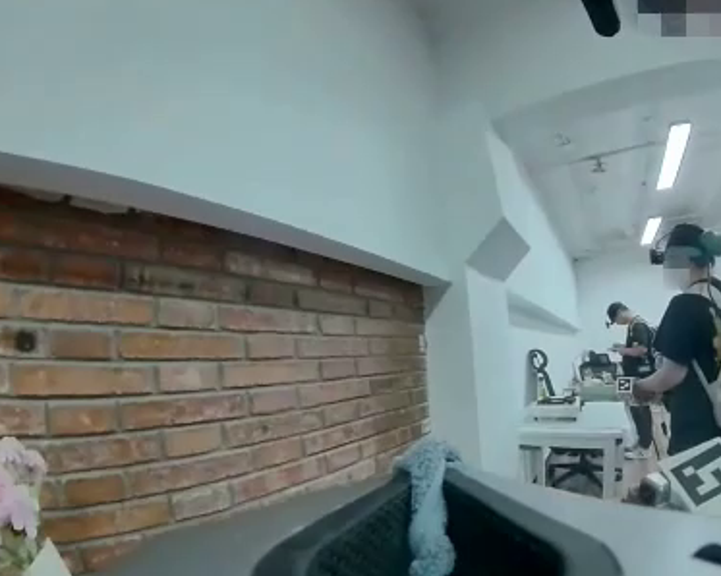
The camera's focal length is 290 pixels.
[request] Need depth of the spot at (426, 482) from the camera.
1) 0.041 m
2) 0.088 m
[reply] 2
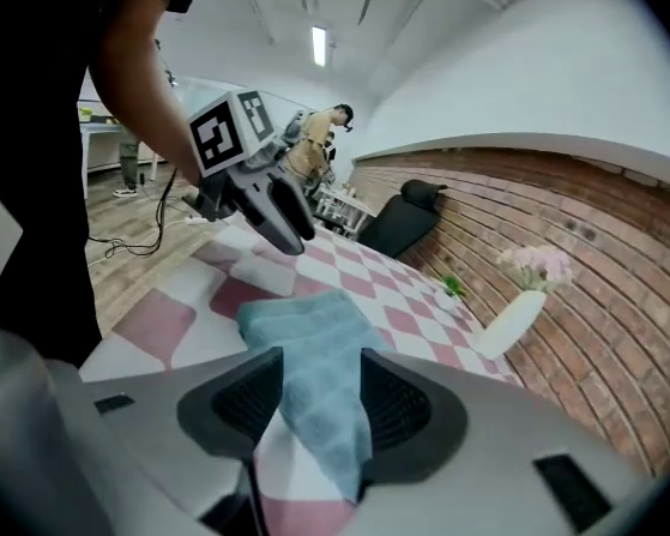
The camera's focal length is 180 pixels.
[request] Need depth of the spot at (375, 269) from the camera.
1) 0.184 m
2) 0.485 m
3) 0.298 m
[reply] 2
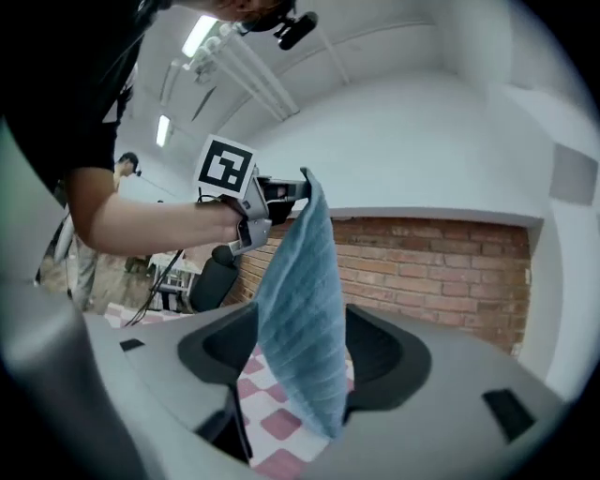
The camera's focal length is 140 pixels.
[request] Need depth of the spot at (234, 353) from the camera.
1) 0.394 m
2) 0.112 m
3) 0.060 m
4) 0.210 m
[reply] 3
